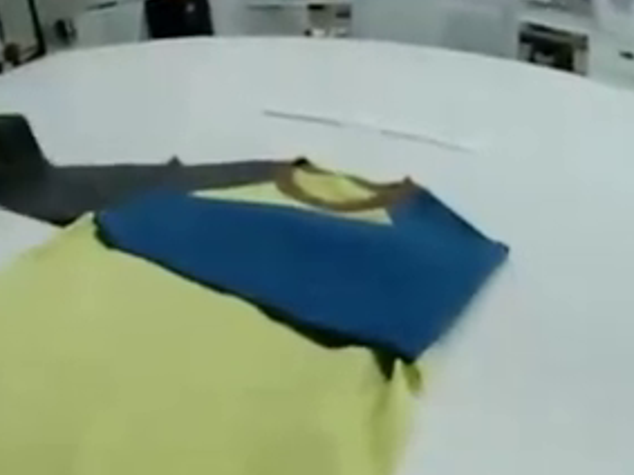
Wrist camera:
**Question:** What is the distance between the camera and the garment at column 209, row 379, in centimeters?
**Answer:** 24.7

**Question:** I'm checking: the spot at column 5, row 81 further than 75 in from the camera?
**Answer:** No

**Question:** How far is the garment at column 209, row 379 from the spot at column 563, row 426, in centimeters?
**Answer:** 19.6

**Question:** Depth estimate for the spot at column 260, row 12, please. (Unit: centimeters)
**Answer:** 292.4

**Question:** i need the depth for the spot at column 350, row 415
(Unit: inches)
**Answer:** 8.7

